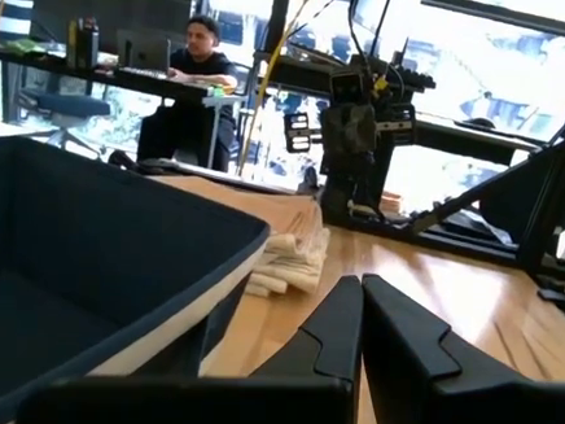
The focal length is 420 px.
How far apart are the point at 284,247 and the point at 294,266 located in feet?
0.10

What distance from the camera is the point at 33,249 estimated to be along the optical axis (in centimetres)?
42.8

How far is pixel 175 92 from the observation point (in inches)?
89.38

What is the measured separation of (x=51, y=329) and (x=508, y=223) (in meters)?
0.76

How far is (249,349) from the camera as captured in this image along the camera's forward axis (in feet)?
1.26

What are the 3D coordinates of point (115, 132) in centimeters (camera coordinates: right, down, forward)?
(-117.6, -55.9, 306.4)

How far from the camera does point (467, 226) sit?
849 mm

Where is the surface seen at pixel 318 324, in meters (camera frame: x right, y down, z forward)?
(0.006, 0.020, 0.074)

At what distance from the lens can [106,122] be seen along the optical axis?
3.06 metres

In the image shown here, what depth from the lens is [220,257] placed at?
342 mm

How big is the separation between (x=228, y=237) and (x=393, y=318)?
0.27m

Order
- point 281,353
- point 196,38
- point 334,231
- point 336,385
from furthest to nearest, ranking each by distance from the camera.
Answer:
point 196,38
point 334,231
point 281,353
point 336,385

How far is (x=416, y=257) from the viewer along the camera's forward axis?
707mm

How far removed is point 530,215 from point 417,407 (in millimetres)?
821

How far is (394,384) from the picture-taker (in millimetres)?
73

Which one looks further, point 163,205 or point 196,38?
point 196,38

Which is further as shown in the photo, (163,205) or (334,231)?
(334,231)

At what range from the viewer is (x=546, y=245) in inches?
28.47

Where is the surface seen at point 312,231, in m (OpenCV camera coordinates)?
(0.044, 0.028, 0.591)

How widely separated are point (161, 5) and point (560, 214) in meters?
2.64

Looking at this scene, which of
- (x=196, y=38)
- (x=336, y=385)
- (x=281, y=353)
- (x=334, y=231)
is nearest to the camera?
(x=336, y=385)

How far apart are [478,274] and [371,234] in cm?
20.2

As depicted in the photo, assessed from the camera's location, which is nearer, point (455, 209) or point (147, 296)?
point (147, 296)
